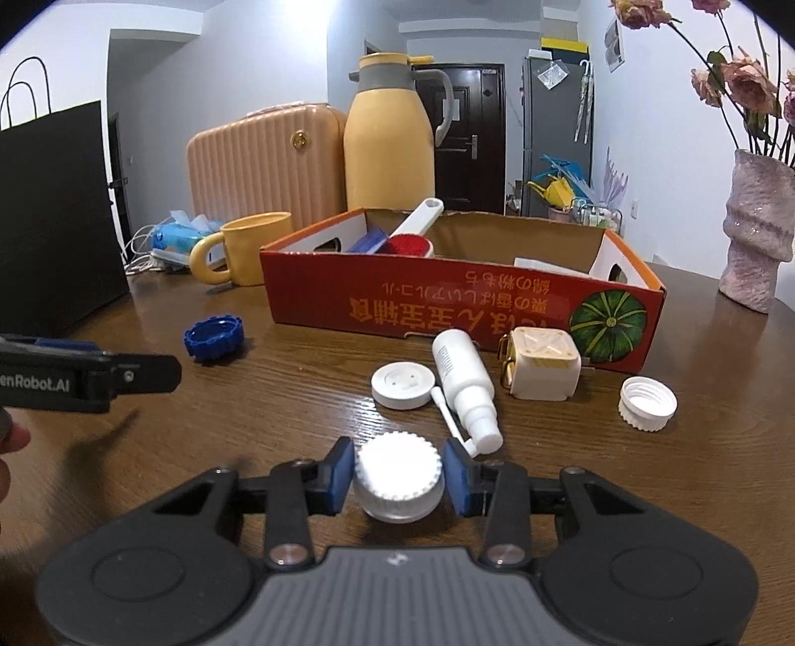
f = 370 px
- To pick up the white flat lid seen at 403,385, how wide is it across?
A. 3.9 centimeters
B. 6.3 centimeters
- A. 3.9 centimeters
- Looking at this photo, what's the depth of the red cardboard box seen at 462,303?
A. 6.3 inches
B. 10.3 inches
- B. 10.3 inches
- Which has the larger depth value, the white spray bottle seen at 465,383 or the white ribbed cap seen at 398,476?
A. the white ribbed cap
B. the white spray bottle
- B. the white spray bottle
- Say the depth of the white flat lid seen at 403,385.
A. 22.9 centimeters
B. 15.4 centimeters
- A. 22.9 centimeters
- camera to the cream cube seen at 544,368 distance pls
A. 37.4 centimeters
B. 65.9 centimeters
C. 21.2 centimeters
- C. 21.2 centimeters
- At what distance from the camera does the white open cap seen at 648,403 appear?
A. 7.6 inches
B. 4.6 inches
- A. 7.6 inches
